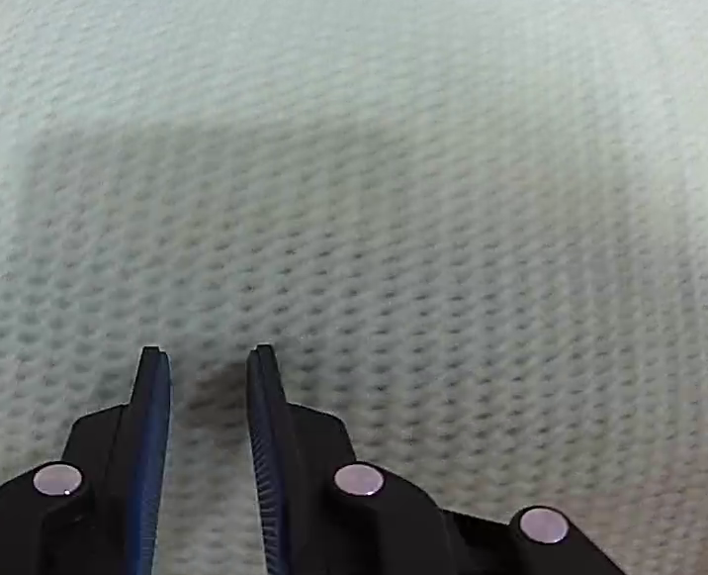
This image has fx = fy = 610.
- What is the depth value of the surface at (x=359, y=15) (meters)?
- Estimated at 0.147 m.
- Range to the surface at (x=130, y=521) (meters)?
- Roughly 0.072 m.
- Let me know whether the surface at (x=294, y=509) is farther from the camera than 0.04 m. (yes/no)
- Yes
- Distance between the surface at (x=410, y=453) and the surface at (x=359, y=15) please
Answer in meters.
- I get 0.107 m.
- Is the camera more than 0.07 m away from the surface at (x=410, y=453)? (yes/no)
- Yes
